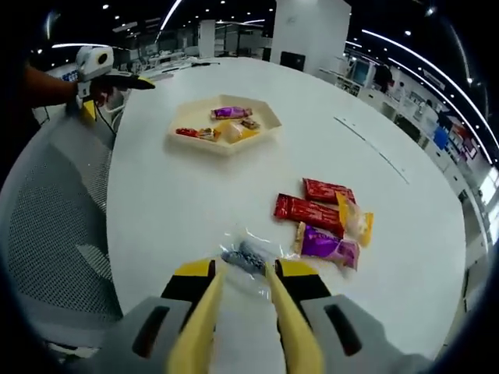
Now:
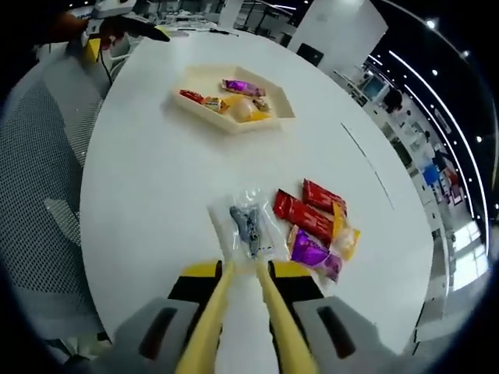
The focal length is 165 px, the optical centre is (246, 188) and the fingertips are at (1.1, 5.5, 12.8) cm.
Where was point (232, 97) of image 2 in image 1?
[222, 124]
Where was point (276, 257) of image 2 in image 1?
[283, 257]
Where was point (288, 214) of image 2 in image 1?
[291, 214]
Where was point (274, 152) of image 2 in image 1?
[269, 162]
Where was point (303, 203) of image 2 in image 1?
[306, 200]
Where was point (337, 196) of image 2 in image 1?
[341, 186]
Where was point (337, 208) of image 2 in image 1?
[341, 197]
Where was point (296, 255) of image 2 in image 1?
[307, 249]
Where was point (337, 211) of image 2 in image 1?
[342, 200]
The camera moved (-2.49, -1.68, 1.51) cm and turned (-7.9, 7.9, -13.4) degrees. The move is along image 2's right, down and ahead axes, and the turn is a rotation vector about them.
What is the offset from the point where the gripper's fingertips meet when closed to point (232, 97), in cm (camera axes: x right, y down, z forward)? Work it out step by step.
Same point in image 1: (222, 124)
Lens distortion: noticeable, but triangulation still works here
Without the rotation = (222, 124) rotated by (7.9, -7.9, 13.4) degrees = (216, 87)
Shift in x = 216 - 232 = -16 px
Pixels from centre = 216 - 246 = -30 px
Depth = (focal length * move right - pixels from centre * move ahead) / shift = (165 * (-2.49) - (-30) * 1.51) / (-16) = (-410.85 - (-45.3)) / (-16) = -365.55 / (-16) = 22.8 cm
Right of the camera ≈ -2.2 cm
Down from the camera ≈ -14.2 cm
From the fingertips = (right, down, depth) - fingertips = (-2.2, -14.2, 22.8) - (1.1, 5.5, 12.8) = (-3.3, -19.7, 10.0) cm
If I closed now, would that point be between the fingertips? no
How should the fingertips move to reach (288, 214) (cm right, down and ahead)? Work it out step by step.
Same point in image 1: (291, 214)
Lens distortion: small
Without the rotation = (291, 214) rotated by (7.9, -7.9, 13.4) degrees = (263, 198)
Shift in x = 263 - 288 = -25 px
Pixels from centre = 263 - 246 = 17 px
Depth = (focal length * move right - pixels from centre * move ahead) / shift = (165 * (-2.49) - 17 * 1.51) / (-25) = (-410.85 - 25.67) / (-25) = -436.52 / (-25) = 17.5 cm
Right of the camera = (x - centre x) * depth / focal length = (288 - 246) * 17.5 / 165 = 4.5 cm
Down from the camera = (y - centre y) * depth / focal length = (214 - 188) * 17.5 / 165 = 2.8 cm
From the fingertips = (right, down, depth) - fingertips = (4.5, 2.8, 17.5) - (1.1, 5.5, 12.8) = (3.4, -2.7, 4.7) cm
If I closed now, would that point be between the fingertips? no
